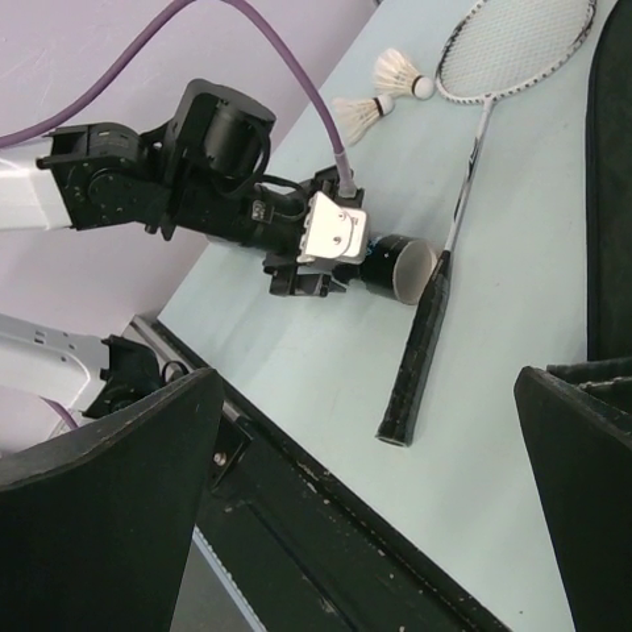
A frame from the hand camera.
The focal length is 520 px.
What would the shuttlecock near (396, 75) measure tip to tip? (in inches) Around 3.0 inches.
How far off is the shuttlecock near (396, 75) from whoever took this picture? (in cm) Around 68.4 centimeters.
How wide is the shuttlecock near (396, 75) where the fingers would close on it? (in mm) Around 47 millimeters.
